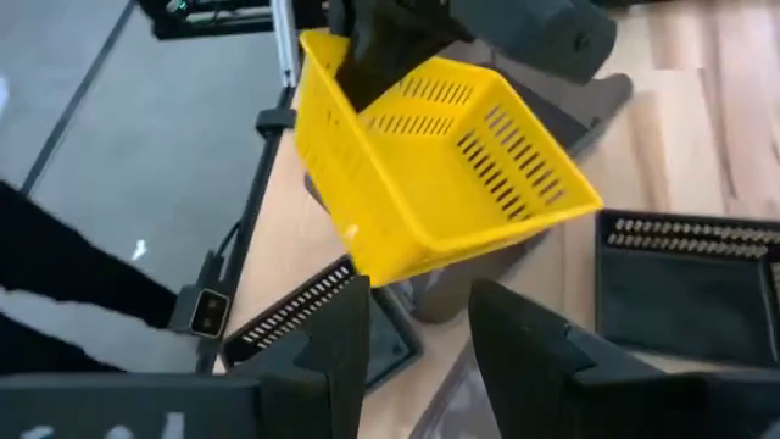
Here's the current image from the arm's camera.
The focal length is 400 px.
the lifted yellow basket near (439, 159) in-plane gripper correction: Right by 1.0 inches, up by 0.0 inches.
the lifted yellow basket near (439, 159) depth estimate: 10.8 inches.
